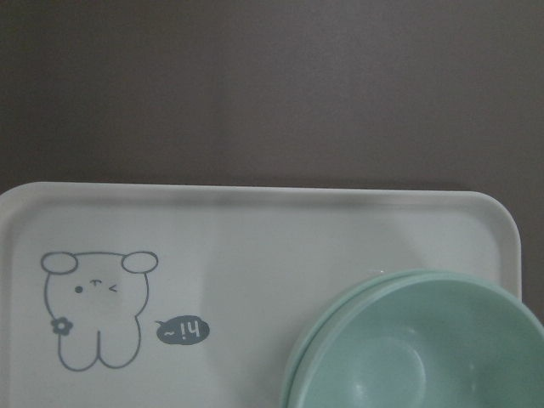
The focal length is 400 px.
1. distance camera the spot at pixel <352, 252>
25.9 cm.
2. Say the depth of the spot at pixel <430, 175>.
27.3 cm.
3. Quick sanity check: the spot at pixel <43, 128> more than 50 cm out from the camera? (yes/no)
No.
